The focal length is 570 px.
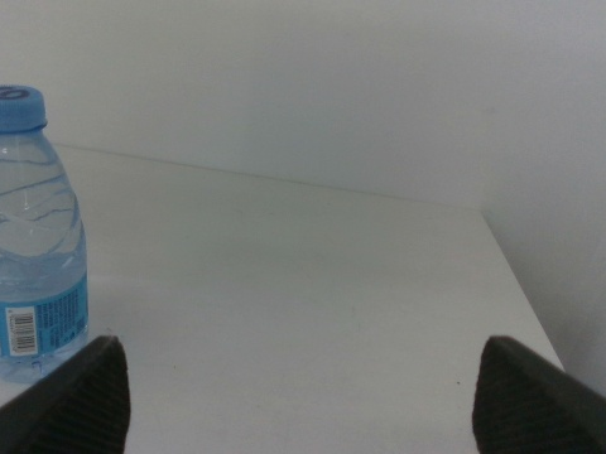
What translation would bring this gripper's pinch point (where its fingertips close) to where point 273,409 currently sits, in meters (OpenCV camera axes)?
(-0.017, 0.077, 0.225)

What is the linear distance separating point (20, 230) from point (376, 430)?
232mm

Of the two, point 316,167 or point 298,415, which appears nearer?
point 298,415

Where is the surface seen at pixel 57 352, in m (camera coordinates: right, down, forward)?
(-0.142, 0.073, 0.323)

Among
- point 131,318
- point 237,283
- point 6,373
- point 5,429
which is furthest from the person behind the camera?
point 237,283

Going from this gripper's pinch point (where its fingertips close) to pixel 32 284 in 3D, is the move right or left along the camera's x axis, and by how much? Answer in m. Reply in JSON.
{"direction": "left", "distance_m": 0.142}

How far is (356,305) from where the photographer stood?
460mm

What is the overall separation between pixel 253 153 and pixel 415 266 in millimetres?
224

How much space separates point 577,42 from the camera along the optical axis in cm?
57.9

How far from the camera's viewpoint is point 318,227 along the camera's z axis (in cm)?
56.8

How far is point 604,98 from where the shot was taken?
0.605 metres

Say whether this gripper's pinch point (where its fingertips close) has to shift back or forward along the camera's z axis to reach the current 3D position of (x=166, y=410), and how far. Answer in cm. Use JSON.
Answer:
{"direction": "forward", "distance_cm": 20.8}

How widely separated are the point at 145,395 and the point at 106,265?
0.144m

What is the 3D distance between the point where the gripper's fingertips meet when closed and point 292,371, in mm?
266

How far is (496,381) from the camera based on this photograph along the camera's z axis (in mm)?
110

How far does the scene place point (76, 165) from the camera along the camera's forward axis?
1.954 feet

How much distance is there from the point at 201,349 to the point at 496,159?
0.410 m

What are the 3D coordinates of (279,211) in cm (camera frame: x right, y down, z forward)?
(-2.4, -1.6, 58.5)

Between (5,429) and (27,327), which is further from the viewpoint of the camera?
(27,327)

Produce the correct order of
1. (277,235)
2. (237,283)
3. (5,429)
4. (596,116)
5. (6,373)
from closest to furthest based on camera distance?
1. (5,429)
2. (6,373)
3. (237,283)
4. (277,235)
5. (596,116)

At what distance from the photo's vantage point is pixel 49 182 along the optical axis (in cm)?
28.3

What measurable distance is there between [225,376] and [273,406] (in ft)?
0.123

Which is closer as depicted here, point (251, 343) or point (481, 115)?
point (251, 343)

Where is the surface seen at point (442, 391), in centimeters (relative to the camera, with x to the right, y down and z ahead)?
(9.3, 11.0, 38.9)

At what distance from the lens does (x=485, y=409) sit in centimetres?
11.6

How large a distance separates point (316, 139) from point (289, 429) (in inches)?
14.36

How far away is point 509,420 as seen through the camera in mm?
106
